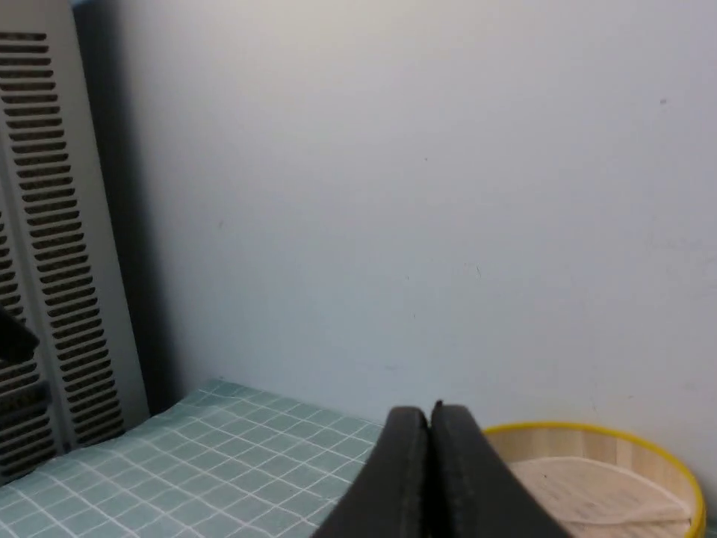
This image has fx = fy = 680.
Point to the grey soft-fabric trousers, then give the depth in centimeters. I can't spot any grey soft-fabric trousers.
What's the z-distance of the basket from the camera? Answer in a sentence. The range from the camera to the basket is 70.4 cm.
